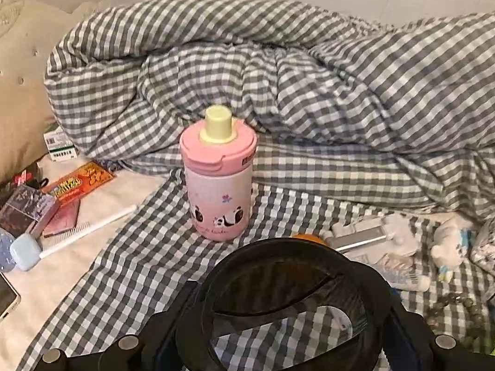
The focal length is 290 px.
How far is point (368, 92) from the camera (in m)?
0.32
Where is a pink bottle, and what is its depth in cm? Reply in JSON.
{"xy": [217, 148], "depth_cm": 27.8}
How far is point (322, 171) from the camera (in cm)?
38.7
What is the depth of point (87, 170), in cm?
46.2
